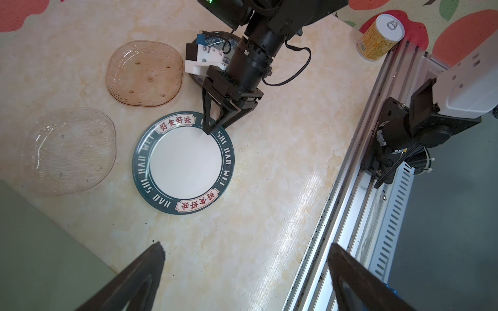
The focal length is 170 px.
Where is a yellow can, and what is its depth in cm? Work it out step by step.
Pixel: (384, 33)
Endpoints: (369, 27), (390, 48)
Apparent size = sqrt((390 - 369)^2 + (48 - 27)^2) = 30 px
Physical size ≈ 7.0 cm
Distance = focal length * physical size / apparent size = 170 * 7.0 / 30 = 39.7 cm
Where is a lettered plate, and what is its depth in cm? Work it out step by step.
Pixel: (184, 161)
Endpoints: (142, 135), (223, 192)
Apparent size = sqrt((223 - 142)^2 + (192 - 135)^2) = 99 px
Physical size ≈ 18.2 cm
Distance = focal length * physical size / apparent size = 170 * 18.2 / 99 = 31.3 cm
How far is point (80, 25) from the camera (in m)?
0.381
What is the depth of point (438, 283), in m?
0.339
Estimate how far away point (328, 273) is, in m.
0.320
